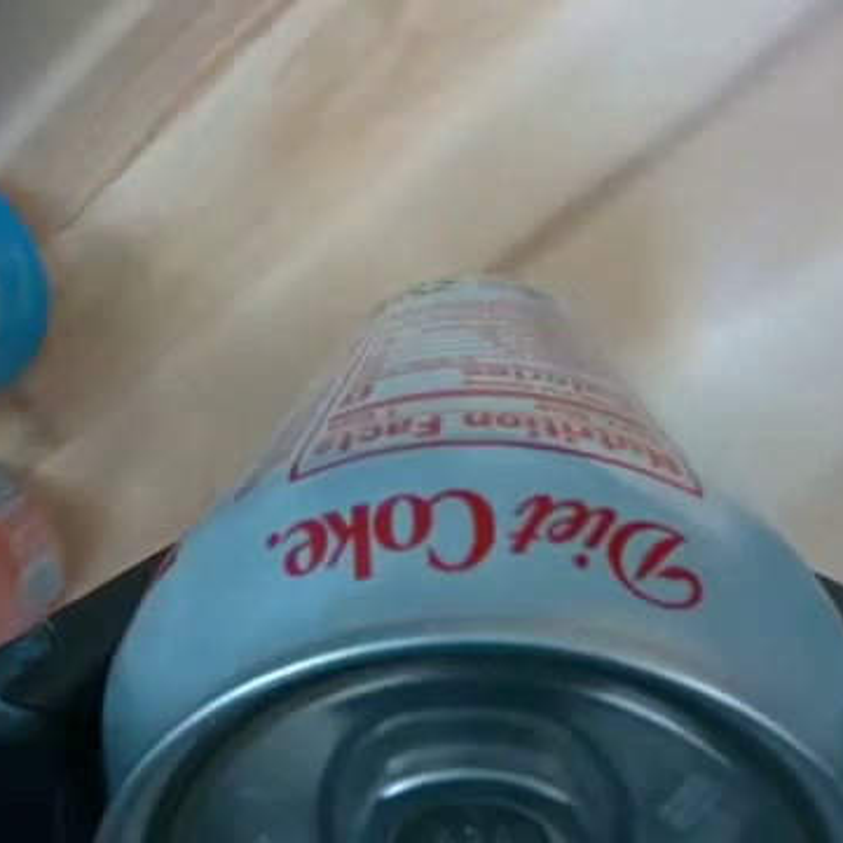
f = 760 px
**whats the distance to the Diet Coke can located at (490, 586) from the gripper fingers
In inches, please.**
2.2 in

